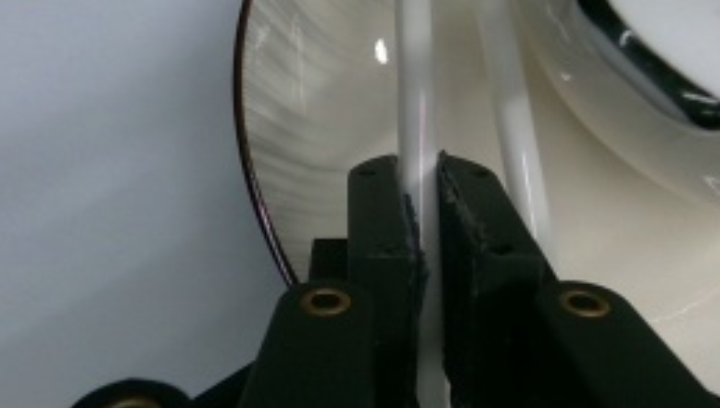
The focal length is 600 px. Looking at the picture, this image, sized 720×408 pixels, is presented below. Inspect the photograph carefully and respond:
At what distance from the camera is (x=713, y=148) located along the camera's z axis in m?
0.085

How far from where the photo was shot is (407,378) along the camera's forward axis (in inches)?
3.03

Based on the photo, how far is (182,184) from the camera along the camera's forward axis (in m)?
0.134

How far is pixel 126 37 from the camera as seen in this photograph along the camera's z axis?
0.145 m

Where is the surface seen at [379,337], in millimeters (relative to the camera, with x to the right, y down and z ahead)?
(2, 16, 75)

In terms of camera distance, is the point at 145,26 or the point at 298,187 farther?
the point at 145,26

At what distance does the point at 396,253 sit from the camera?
76mm

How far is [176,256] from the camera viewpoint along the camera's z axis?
0.423 ft

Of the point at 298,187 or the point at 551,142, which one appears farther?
the point at 551,142

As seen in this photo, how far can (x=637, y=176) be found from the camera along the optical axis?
0.458ft

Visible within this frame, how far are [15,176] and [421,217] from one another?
94mm

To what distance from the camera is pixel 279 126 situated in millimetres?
117

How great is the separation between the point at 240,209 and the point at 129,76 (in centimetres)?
4.3

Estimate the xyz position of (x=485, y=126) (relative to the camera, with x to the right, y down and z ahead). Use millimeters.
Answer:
(28, -17, 133)

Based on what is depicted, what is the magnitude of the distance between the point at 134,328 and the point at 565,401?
9.0cm

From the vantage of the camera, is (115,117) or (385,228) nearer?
(385,228)

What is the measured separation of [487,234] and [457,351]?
1.6 cm

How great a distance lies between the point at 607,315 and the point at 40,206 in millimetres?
115

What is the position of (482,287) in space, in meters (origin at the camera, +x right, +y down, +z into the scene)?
(0.015, 0.010, 0.075)

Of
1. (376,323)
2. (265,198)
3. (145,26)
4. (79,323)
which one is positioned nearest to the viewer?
(376,323)

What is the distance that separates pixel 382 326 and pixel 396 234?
1.2 cm

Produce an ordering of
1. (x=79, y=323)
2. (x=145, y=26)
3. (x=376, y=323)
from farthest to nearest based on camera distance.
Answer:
(x=145, y=26) → (x=79, y=323) → (x=376, y=323)

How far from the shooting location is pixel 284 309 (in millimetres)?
69
